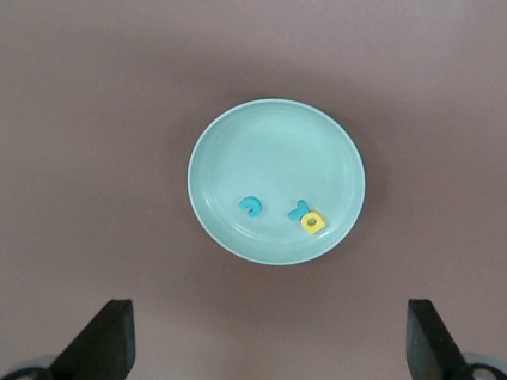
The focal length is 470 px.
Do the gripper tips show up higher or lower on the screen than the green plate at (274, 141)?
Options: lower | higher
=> lower
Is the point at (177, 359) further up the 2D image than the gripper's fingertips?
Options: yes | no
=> no
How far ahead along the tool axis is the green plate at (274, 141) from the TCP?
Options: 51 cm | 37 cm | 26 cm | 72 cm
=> 37 cm
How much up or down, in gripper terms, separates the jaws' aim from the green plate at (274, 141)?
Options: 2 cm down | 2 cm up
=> 2 cm up
